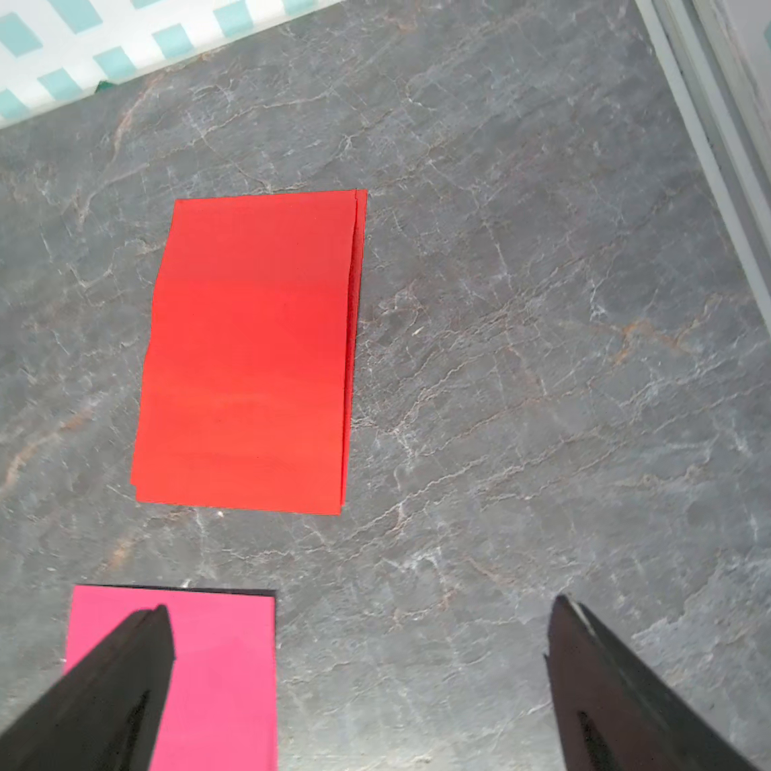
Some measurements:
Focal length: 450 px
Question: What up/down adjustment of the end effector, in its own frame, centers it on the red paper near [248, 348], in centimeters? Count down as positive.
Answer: 3.1

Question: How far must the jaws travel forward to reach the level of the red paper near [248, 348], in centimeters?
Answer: 23.9

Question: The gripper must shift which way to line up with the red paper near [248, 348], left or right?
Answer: left

